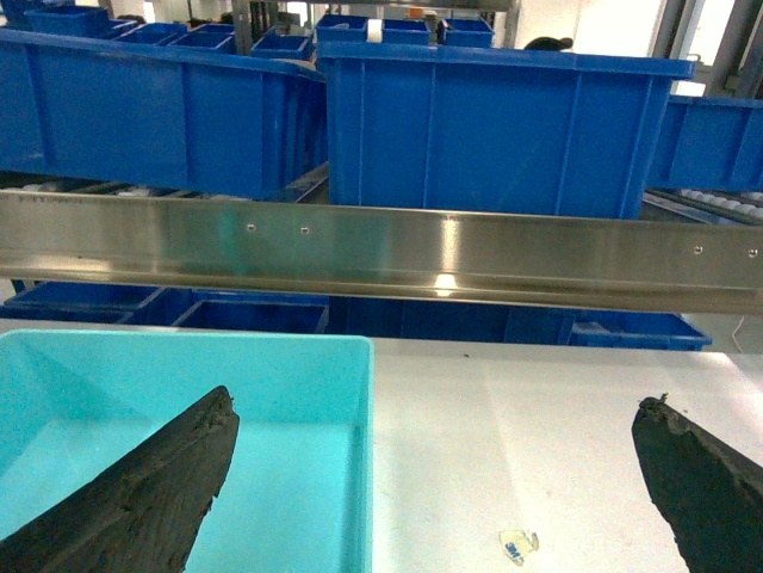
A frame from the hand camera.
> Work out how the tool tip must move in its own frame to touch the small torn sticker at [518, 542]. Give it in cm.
right 8.6 centimetres / down 27.7 centimetres / forward 14.6 centimetres
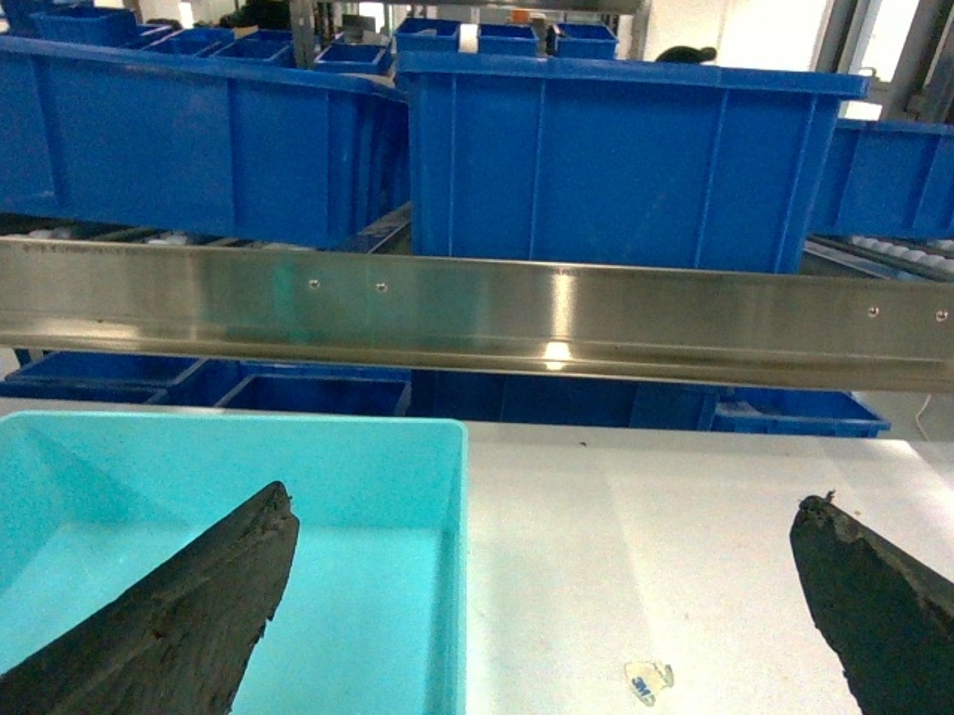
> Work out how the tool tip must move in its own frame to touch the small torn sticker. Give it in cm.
right 8.7 centimetres / down 27.7 centimetres / forward 14.6 centimetres
